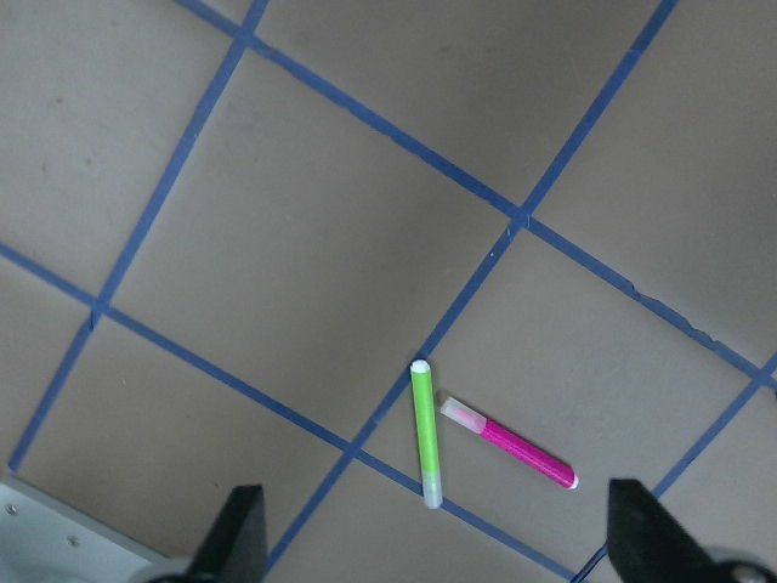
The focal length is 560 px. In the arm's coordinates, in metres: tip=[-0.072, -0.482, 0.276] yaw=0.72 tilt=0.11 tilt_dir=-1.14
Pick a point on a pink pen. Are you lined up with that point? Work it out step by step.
Pink pen: at (489, 430)
Going straight down, the gripper lands at: (418, 287)
Error right in the picture ≈ 0.057 m
Error up in the picture ≈ -0.120 m
Picture right, in the arm's axes = (cos(yaw), sin(yaw)) = (cos(0.72), sin(0.72)) = (0.752, 0.659)
Picture up, in the arm's axes = (-sin(yaw), cos(yaw)) = (-0.659, 0.752)
Move = error right × picture right + error up × picture up = 0.057 × (0.752, 0.659) + (-0.120) × (-0.659, 0.752) = (0.122, -0.053) m
New position = tip + move = (-0.072, -0.482) + (0.122, -0.053) = (0.050, -0.535) m
Length of the move = √(0.122² + (-0.053)²) = 0.133 m
Lined up (within 0.02 m)? 0.133 ≥ 0.02, so no
